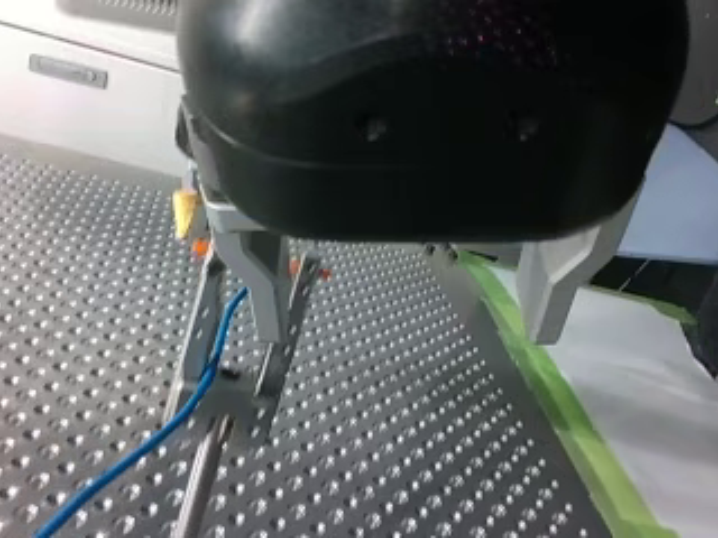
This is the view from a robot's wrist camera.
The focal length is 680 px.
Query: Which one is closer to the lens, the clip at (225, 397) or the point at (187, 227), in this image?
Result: the clip at (225, 397)
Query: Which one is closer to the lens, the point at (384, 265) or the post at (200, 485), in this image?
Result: the post at (200, 485)
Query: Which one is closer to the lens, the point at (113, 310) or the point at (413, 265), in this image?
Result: the point at (113, 310)
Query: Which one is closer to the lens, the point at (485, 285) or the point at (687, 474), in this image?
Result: the point at (687, 474)
